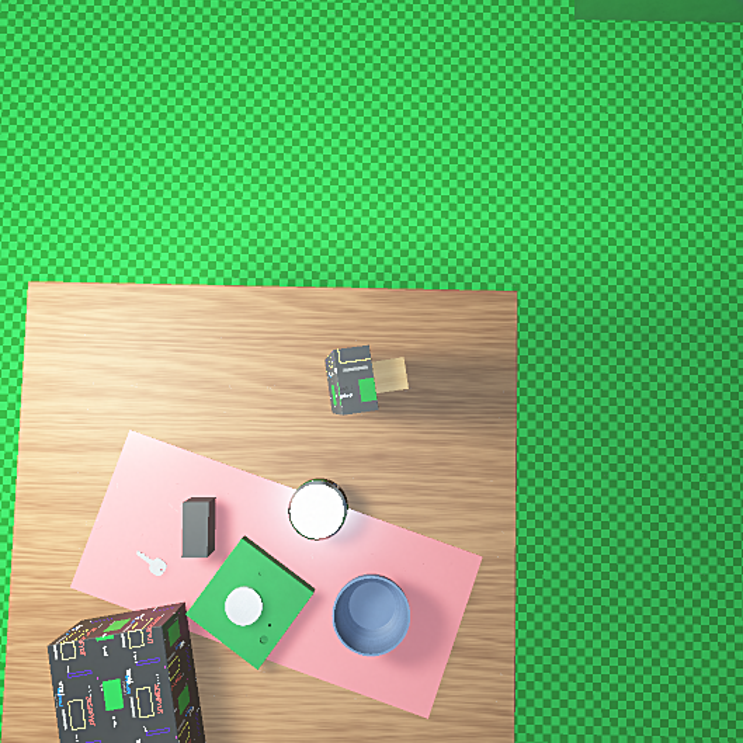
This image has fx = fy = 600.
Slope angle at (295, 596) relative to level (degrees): 0
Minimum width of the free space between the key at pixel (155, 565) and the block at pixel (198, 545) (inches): 1.6
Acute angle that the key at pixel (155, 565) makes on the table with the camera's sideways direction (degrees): 36
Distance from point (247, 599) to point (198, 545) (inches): 4.1
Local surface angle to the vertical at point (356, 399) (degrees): 80
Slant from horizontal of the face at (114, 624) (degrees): 90
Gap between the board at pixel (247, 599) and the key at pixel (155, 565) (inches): 2.5
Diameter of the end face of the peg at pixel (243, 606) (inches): 2.1
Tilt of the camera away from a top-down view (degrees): 3
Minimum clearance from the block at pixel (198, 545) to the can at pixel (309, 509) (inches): 4.5
